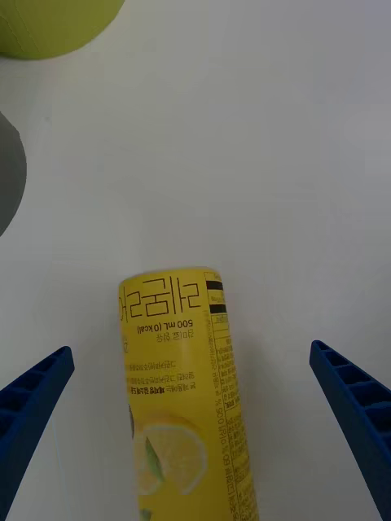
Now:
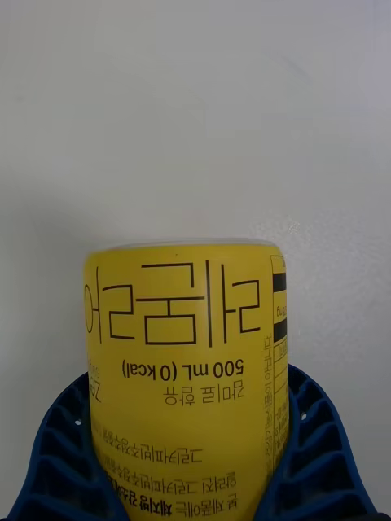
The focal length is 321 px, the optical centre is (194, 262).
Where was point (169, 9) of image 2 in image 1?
[161, 144]
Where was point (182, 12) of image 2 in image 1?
[170, 145]
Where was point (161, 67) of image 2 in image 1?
[160, 178]
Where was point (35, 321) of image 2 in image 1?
[96, 337]
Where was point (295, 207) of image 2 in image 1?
[247, 251]
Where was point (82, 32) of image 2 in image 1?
[113, 165]
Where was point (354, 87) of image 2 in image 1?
[275, 175]
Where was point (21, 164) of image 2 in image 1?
[83, 244]
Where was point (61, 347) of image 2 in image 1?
[113, 352]
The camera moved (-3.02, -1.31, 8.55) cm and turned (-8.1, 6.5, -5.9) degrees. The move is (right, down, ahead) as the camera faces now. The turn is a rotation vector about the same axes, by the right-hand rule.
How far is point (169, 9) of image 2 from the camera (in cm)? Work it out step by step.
Match in image 1: (161, 144)
Lens distortion: small
With the camera's turn undone = (161, 144) rotated by (8.1, -6.5, 5.9) degrees = (136, 82)
Parallax in y = 82 - 9 = 73 px
Pixels from centre = 82 - 262 = -180 px
Depth = (focal length * move down - pixels from centre * move ahead) / parallax = (321 * (-1.31) - (-180) * 8.55) / 73 = (-420.51 - (-1539)) / 73 = 1118.49 / 73 = 15.3 cm
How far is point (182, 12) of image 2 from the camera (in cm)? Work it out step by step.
Match in image 1: (170, 145)
Lens distortion: small
With the camera's turn undone = (170, 145) rotated by (8.1, -6.5, 5.9) degrees = (146, 84)
Parallax in y = 84 - 12 = 72 px
Pixels from centre = 84 - 262 = -178 px
Depth = (focal length * move down - pixels from centre * move ahead) / parallax = (321 * (-1.31) - (-178) * 8.55) / 72 = (-420.51 - (-1521.9)) / 72 = 1101.39 / 72 = 15.3 cm
